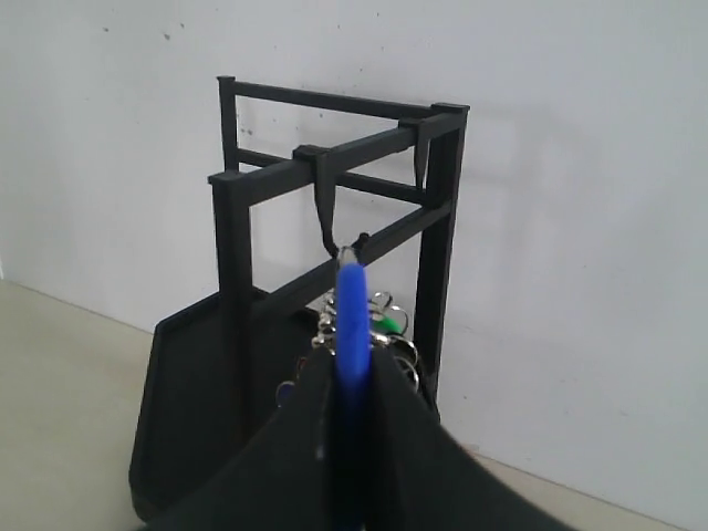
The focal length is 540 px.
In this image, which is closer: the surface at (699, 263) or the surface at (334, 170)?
The surface at (334, 170).
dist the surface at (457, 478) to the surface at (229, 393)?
18.5cm.
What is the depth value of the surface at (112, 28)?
63.1cm.
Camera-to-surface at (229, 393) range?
23.9cm.
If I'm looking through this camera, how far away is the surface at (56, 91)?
71.5cm.
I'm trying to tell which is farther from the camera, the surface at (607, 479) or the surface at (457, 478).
The surface at (607, 479).
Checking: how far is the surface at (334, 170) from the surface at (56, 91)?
62.2cm.
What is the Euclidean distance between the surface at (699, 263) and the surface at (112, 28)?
64.0cm.
